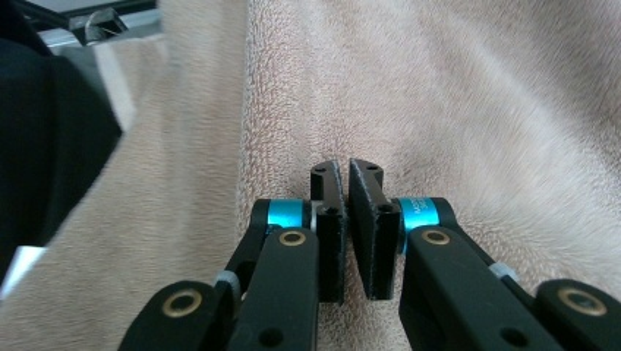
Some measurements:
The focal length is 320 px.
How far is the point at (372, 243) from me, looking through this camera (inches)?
Approximately 3.1 inches.

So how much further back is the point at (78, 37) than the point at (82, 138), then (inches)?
Approximately 30.8 inches.

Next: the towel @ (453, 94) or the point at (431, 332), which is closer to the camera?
The point at (431, 332).

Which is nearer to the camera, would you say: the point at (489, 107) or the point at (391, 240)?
The point at (391, 240).

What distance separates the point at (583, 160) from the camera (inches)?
Approximately 5.7 inches.

